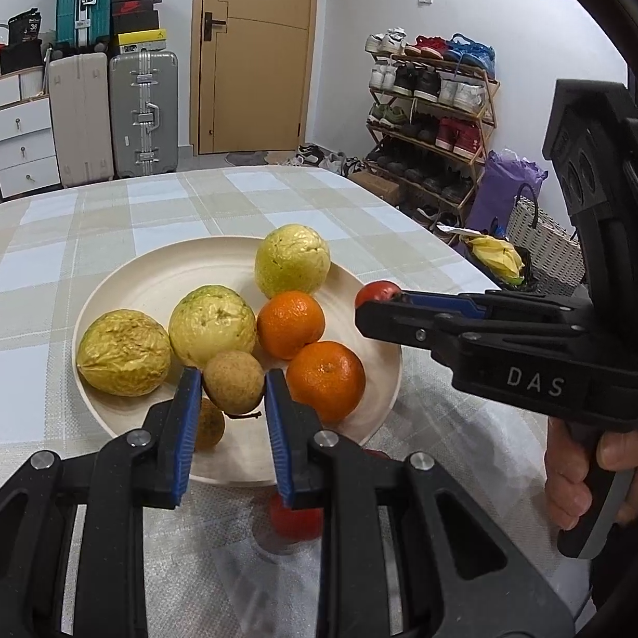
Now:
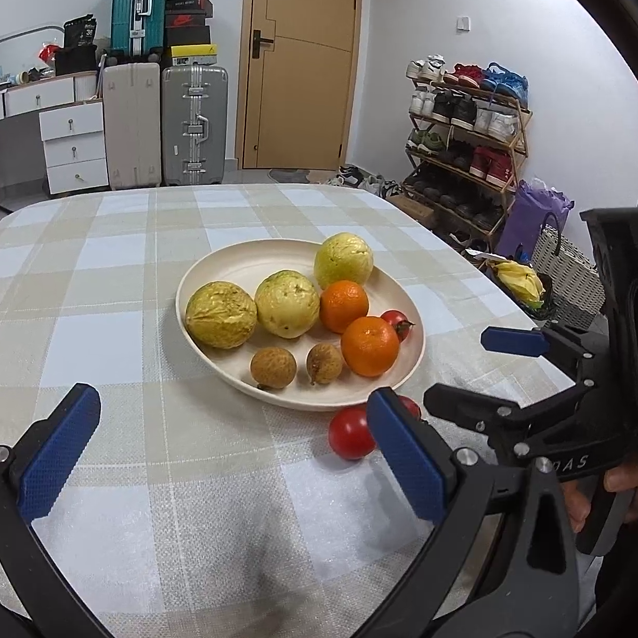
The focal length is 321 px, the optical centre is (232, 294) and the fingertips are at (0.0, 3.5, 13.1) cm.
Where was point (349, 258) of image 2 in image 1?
[297, 258]
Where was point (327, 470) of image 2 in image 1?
[268, 551]
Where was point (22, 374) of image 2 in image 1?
out of view
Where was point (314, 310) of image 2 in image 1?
[248, 338]
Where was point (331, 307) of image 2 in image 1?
[272, 331]
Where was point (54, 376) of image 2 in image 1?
out of view
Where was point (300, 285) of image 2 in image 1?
[225, 308]
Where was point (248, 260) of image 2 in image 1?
[174, 266]
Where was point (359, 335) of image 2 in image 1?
[310, 372]
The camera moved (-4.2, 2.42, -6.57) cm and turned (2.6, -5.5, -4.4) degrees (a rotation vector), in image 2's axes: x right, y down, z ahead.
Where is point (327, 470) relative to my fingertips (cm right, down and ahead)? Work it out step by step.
In image 1: (268, 551)
Lens distortion: too large to triangulate
Estimated depth: about 18.1 cm
Right of the camera: about 6.2 cm
Down from the camera: about 11.6 cm
Offset = (right, down, depth) - fingertips = (6.2, 11.6, 18.1) - (0.0, 3.5, 13.1) = (6.2, 8.1, 5.0) cm
Would closing now pinch that exact spot? no
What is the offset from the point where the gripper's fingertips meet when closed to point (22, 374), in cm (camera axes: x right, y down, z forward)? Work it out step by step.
In image 1: out of view, so can't triangulate
Estimated depth: about 22.7 cm
Right of the camera: about -18.2 cm
Down from the camera: about 6.9 cm
Offset = (right, down, depth) - fingertips = (-18.2, 6.9, 22.7) - (0.0, 3.5, 13.1) = (-18.2, 3.4, 9.6) cm
Would closing now pinch that exact spot? no
